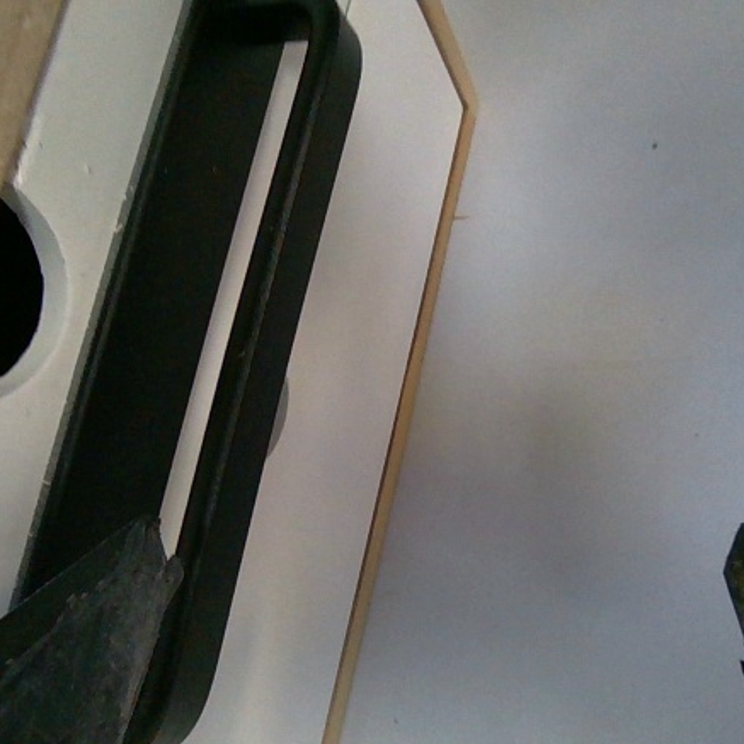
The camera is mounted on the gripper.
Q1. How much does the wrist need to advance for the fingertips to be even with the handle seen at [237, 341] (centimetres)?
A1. 3.9 centimetres along the approach axis.

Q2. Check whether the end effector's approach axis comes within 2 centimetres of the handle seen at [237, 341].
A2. No.

